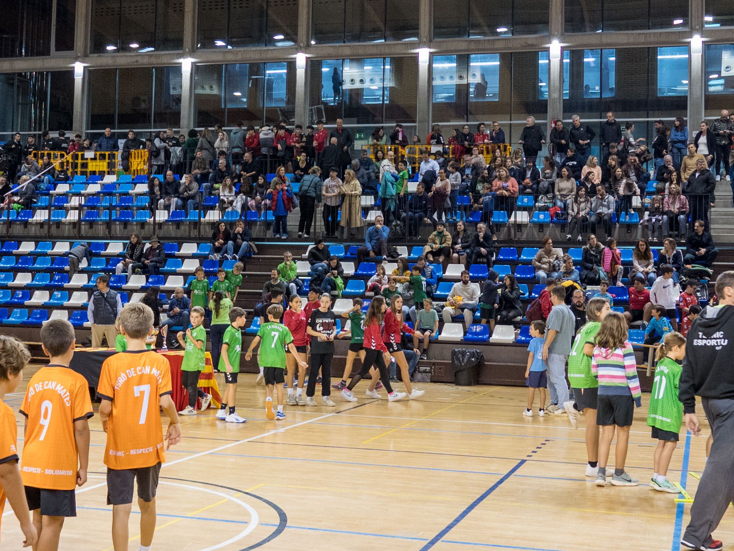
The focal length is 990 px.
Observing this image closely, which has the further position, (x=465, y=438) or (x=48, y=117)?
(x=48, y=117)

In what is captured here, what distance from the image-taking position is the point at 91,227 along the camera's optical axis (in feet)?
80.6

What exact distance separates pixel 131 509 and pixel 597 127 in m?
21.9

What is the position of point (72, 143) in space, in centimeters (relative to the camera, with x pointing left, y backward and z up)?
(873, -2887, 393)

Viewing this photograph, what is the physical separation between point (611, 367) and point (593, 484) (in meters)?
1.18

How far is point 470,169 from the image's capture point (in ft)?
76.7

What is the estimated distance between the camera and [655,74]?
26518 mm

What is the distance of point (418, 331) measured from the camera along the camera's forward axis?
1789 cm

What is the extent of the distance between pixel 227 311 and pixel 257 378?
3.82m

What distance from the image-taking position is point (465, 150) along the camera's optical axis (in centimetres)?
2476

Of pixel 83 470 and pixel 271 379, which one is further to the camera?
pixel 271 379

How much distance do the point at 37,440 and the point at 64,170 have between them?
2397 centimetres

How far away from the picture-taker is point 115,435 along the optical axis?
5.55 metres

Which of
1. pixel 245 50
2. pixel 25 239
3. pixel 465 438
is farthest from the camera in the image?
pixel 245 50

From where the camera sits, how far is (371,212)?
22.5 metres

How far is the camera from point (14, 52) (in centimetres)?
3039

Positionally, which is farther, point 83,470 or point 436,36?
point 436,36

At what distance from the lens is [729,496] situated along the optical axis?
6682 millimetres

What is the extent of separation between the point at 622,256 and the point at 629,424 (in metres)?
11.9

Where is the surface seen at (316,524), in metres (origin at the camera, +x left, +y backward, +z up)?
(0.38, -7.38, -1.82)

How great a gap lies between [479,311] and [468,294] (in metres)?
0.41

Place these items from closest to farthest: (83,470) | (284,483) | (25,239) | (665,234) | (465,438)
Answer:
(83,470) → (284,483) → (465,438) → (665,234) → (25,239)

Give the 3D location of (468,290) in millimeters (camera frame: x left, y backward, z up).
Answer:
(-1957, -19277, -265)
